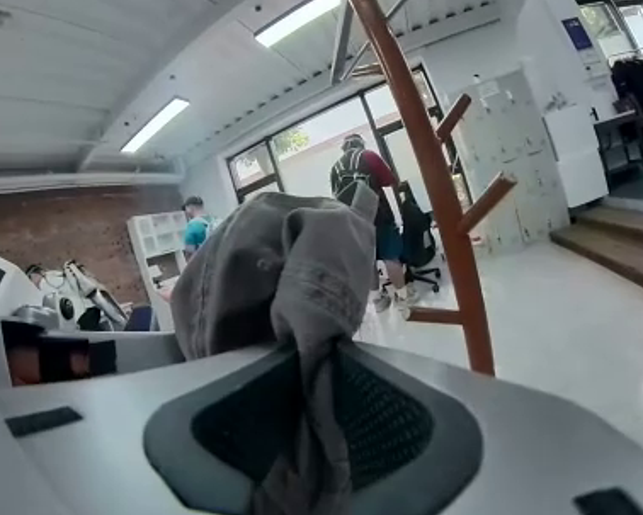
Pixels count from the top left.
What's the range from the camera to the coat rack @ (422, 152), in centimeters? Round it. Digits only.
26

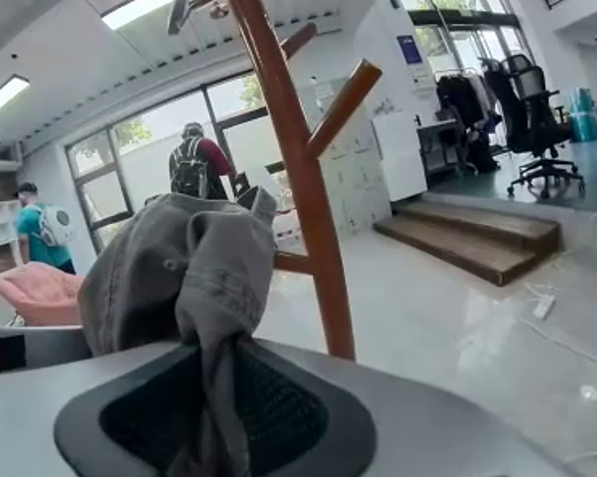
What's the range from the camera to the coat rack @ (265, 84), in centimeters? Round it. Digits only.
20

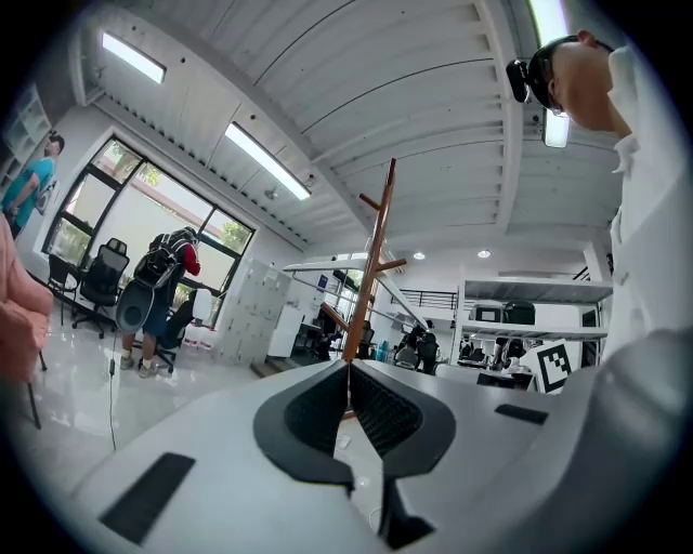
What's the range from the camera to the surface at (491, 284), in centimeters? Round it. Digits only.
128

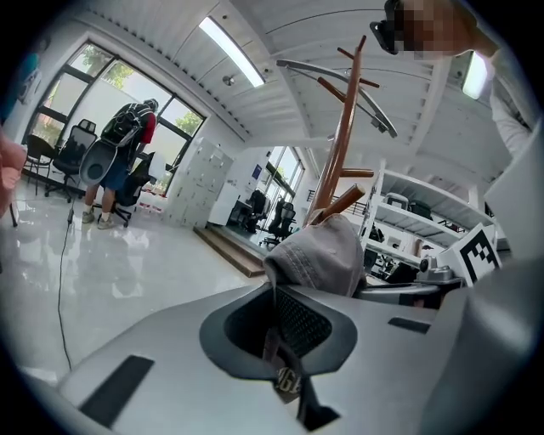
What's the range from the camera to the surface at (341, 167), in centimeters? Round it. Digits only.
21

